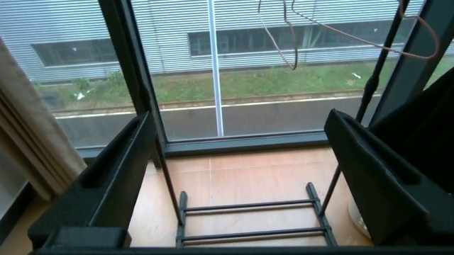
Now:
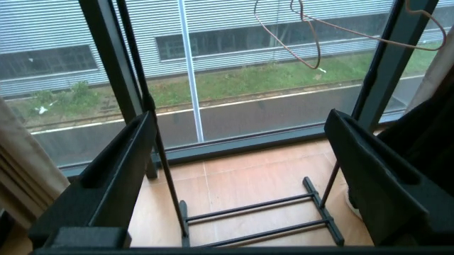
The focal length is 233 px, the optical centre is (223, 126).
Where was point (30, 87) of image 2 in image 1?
[72, 74]
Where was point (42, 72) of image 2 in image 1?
[80, 62]
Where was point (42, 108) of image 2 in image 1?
[80, 95]
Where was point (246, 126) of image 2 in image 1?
[267, 127]
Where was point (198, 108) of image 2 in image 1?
[221, 105]
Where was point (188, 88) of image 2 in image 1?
[213, 84]
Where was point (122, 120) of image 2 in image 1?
hidden
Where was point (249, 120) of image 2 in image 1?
[270, 121]
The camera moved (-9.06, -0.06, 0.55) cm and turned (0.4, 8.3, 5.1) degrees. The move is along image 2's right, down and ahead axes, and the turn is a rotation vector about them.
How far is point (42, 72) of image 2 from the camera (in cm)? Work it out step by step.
Same point in image 1: (80, 62)
Lens distortion: small
Without the rotation = (80, 62) rotated by (-0.4, -8.3, -5.1) degrees = (23, 73)
Parallax in x = 23 - 42 = -19 px
Pixels from centre = 23 - 223 = -200 px
Depth = (focal length * move right - pixels from centre * move ahead) / parallax = (233 * (-9.06) - (-200) * 0.55) / (-19) = (-2110.98 - (-110)) / (-19) = -2000.98 / (-19) = 105.3 cm
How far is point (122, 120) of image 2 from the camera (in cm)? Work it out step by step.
Same point in image 1: hidden, so can't triangulate
Estimated depth: about 130.2 cm
